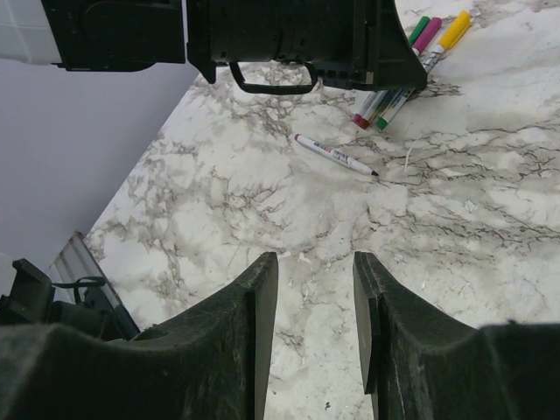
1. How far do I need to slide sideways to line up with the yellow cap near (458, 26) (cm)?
Just about 13 cm right.
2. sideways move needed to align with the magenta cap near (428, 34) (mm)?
For the magenta cap near (428, 34): 108 mm right.
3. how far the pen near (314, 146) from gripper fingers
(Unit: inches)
11 in, roughly.
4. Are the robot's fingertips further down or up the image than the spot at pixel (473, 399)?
In the image, the robot's fingertips appear further up.
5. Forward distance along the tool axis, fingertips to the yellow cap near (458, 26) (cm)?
Still 30 cm.
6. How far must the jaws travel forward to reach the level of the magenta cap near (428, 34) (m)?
0.31 m more.
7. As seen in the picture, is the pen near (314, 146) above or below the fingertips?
In the picture, the pen near (314, 146) is above the fingertips.
